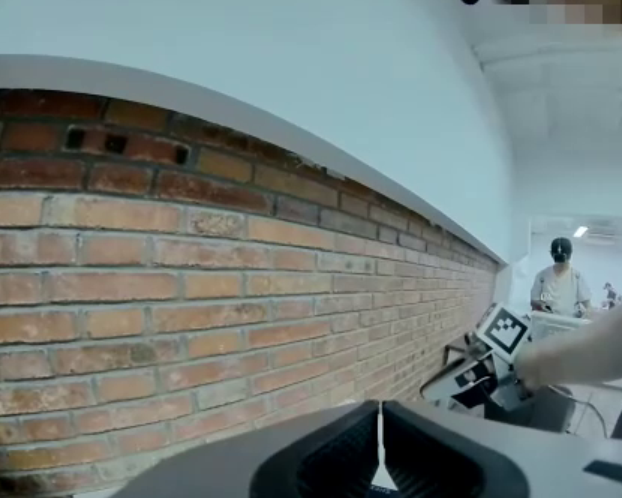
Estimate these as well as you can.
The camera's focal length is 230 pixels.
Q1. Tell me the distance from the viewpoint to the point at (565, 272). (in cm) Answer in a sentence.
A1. The point at (565, 272) appears at a camera distance of 116.1 cm.

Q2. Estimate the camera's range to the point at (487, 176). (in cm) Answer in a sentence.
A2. The depth of the point at (487, 176) is 118.5 cm.

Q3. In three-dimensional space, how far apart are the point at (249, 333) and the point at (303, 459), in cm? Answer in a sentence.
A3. The direct distance between the point at (249, 333) and the point at (303, 459) works out to 46.2 cm.

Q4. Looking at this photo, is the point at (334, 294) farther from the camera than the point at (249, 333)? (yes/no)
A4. yes

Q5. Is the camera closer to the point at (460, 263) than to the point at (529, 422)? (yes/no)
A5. no

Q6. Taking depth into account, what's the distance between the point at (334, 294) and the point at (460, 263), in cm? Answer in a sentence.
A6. A string stretched from the point at (334, 294) to the point at (460, 263) would measure 109.9 cm.

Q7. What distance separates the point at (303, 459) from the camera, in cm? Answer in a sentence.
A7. The z-distance from the camera to the point at (303, 459) is 5.3 cm.

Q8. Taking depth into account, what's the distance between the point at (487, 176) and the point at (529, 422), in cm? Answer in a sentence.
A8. Measured point to point, the point at (487, 176) and the point at (529, 422) are 144.7 cm apart.

